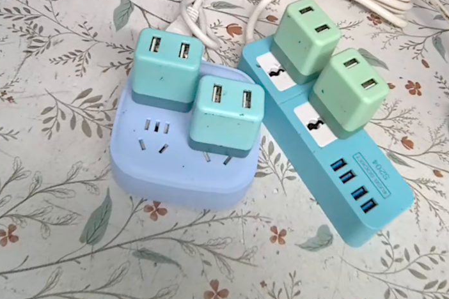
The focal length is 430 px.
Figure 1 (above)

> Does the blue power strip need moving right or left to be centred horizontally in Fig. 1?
left
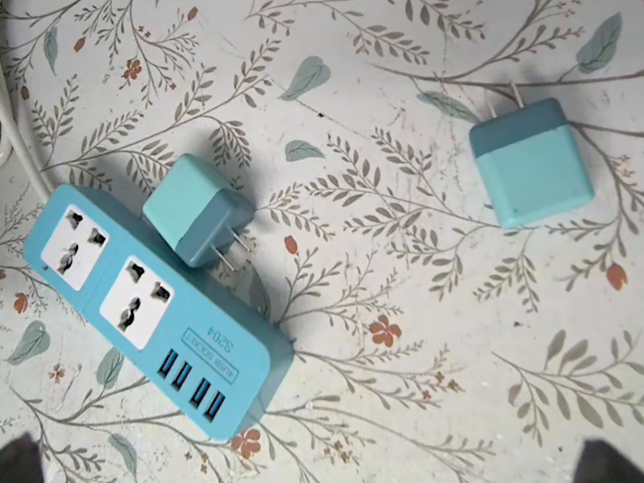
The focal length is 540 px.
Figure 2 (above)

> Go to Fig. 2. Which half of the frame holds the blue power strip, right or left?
left
